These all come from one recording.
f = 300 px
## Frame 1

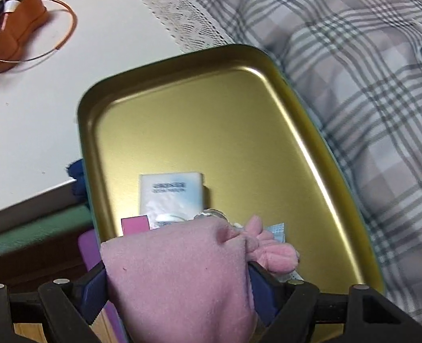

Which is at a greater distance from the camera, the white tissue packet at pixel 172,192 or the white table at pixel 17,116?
The white table.
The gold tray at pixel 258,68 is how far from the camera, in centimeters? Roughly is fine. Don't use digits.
Thirty centimetres.
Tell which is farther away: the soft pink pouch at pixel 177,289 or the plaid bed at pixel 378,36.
The plaid bed.
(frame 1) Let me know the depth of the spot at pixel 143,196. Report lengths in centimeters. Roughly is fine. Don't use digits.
Twenty-two centimetres.
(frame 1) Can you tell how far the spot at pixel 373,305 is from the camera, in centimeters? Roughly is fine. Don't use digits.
Eight centimetres.
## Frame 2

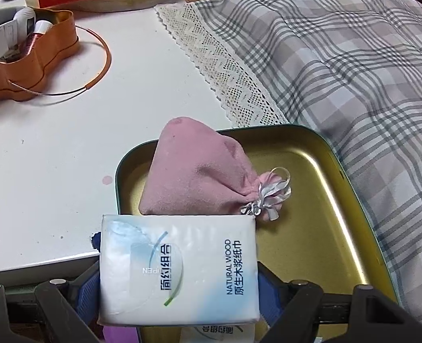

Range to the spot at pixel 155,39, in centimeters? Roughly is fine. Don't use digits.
Forty-two centimetres.
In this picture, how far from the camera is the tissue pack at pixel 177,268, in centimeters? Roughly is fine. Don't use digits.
Eleven centimetres.
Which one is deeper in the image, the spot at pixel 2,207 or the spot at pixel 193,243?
The spot at pixel 2,207.
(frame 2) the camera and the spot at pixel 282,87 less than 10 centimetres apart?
No.
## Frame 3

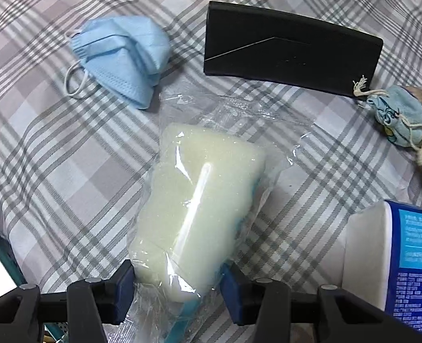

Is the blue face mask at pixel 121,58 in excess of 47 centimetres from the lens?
No.
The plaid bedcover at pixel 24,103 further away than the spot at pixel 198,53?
No.
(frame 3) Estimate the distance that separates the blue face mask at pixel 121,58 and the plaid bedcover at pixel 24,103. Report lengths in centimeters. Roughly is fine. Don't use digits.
Nine centimetres.
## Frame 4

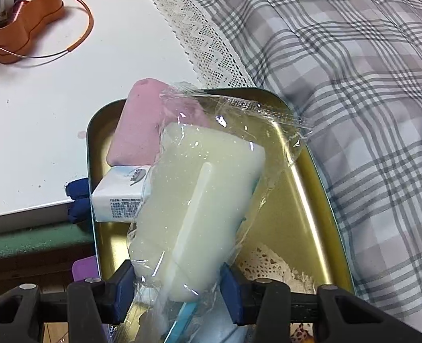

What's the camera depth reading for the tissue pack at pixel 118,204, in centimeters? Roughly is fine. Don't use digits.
Twenty centimetres.
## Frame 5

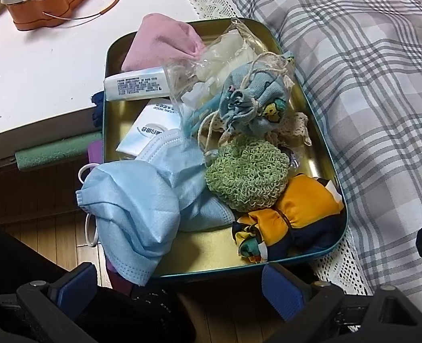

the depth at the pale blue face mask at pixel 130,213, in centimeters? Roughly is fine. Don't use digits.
Eighteen centimetres.
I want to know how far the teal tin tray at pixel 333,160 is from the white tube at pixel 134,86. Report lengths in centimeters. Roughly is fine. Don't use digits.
Twenty centimetres.
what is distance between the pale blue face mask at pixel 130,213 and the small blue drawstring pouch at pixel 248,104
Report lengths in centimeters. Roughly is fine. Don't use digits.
Eleven centimetres.
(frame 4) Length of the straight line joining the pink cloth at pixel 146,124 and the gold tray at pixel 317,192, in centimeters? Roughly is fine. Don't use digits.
Sixteen centimetres.
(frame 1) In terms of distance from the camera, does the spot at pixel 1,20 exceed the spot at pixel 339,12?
Yes.
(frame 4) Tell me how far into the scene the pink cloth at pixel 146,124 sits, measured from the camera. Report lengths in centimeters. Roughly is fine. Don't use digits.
Twenty-three centimetres.
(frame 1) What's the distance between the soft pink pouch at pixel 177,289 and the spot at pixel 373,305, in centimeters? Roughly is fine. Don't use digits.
Seven centimetres.
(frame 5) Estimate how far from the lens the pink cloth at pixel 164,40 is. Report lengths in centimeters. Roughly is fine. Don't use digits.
Thirty centimetres.
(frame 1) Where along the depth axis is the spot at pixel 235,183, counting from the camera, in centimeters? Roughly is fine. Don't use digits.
Twenty-six centimetres.
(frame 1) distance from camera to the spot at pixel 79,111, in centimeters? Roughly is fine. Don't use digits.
Twenty-six centimetres.
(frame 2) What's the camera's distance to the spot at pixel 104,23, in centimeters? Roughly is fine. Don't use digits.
Forty-four centimetres.
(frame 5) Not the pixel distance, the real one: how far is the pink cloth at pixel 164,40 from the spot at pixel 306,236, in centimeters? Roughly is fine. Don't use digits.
Twenty-four centimetres.
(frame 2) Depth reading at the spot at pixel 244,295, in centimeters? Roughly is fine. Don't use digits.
Eleven centimetres.
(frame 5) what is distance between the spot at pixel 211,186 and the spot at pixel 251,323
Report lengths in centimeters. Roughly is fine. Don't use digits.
Thirty-seven centimetres.
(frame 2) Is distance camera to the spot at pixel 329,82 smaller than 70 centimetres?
Yes.
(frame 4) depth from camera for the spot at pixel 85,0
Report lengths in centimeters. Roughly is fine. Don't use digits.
Forty centimetres.
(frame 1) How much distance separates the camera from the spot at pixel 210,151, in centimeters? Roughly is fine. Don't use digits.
Twenty-seven centimetres.
